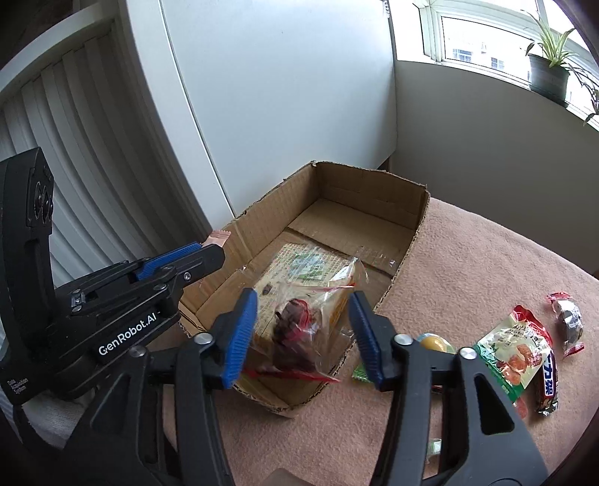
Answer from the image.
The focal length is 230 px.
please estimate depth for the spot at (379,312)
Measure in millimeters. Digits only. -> 201
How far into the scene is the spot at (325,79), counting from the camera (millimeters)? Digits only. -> 338
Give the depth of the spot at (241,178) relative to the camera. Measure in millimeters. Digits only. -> 298
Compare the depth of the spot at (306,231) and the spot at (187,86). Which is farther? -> spot at (306,231)
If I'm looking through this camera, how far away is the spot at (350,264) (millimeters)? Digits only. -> 201
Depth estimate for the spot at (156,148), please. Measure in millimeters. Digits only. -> 256
